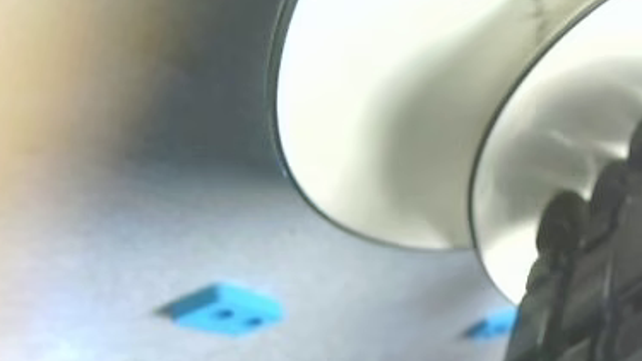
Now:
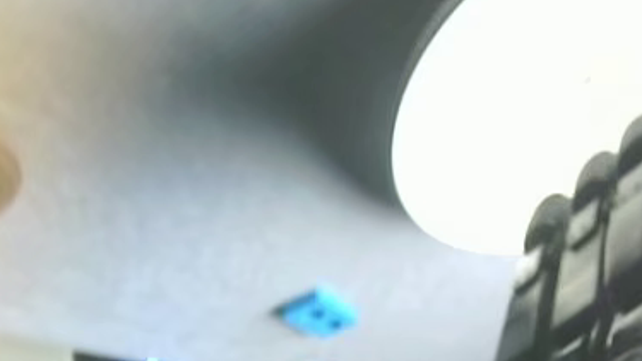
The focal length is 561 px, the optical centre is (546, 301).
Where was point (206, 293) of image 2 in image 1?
[49, 302]
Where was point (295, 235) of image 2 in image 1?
[166, 226]
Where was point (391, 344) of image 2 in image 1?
[335, 328]
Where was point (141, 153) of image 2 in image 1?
out of view
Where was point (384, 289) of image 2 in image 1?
[318, 277]
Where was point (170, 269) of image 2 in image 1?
out of view
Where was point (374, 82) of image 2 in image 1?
out of view
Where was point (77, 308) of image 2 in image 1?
out of view
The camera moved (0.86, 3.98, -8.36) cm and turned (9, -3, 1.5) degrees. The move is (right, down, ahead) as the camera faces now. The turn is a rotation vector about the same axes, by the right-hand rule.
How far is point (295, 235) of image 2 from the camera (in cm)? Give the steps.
Match in image 1: (166, 226)
Lens distortion: small
Without the rotation = (166, 226) rotated by (-9, 3, -1.5) degrees = (209, 325)
Disparity in y = 325 - 235 = 90 px
Pixels from centre = 325 - 301 = 24 px
Depth = (focal length · move down - pixels from centre · move ahead) / disparity = (561 · 3.98 - 24 · (-8.36)) / 90 = (2232.78 - (-200.64)) / 90 = 2433.42 / 90 = 27.0 cm
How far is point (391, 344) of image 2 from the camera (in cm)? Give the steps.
Match in image 1: (335, 328)
Lens distortion: small
Without the rotation = (335, 328) rotated by (-9, 3, -1.5) degrees = (366, 422)
Disparity in y = 422 - 344 = 78 px
Pixels from centre = 422 - 301 = 121 px
Depth = (focal length · move down - pixels from centre · move ahead) / disparity = (561 · 3.98 - 121 · (-8.36)) / 78 = (2232.78 - (-1011.56)) / 78 = 3244.34 / 78 = 41.6 cm
